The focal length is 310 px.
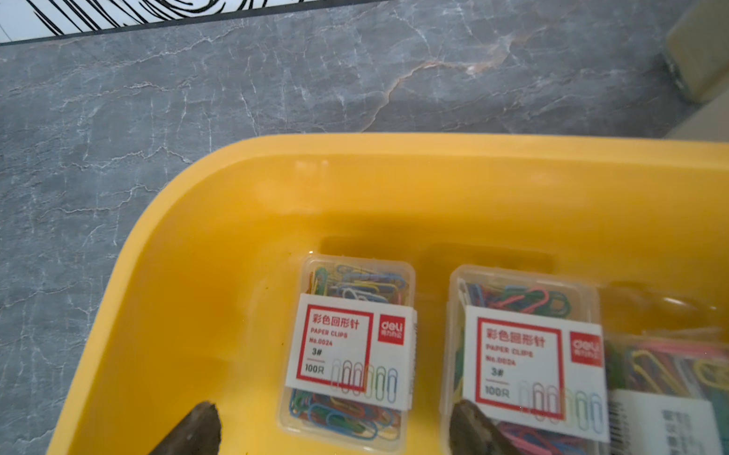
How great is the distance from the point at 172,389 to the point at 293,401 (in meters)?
0.049

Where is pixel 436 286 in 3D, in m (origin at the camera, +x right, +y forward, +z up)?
(0.032, 0.149, -0.026)

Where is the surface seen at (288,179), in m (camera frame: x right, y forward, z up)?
(-0.028, 0.111, 0.016)

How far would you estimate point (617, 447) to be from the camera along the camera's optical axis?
11.1 cm

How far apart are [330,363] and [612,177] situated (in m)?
0.108

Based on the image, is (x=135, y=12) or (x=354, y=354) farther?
(x=135, y=12)

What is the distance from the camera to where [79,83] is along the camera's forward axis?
0.232 metres

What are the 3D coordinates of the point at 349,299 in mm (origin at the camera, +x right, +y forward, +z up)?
(-7, 129, -28)

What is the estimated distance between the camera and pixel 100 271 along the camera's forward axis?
0.177 metres

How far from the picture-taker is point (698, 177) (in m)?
0.093

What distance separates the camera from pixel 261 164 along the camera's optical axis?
0.107 metres

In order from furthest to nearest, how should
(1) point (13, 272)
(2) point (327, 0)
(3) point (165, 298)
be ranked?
(2) point (327, 0) > (1) point (13, 272) > (3) point (165, 298)

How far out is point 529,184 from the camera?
0.335ft

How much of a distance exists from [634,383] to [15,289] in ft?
1.054

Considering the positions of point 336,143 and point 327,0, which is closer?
point 336,143

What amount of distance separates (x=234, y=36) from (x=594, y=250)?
0.253 metres

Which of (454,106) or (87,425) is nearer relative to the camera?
(87,425)

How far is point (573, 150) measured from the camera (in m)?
0.096

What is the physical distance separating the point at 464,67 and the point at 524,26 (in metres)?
0.044

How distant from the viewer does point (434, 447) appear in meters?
0.129

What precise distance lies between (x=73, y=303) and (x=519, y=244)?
242mm

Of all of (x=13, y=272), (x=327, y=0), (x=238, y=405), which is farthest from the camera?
(x=327, y=0)

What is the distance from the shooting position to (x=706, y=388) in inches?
4.51
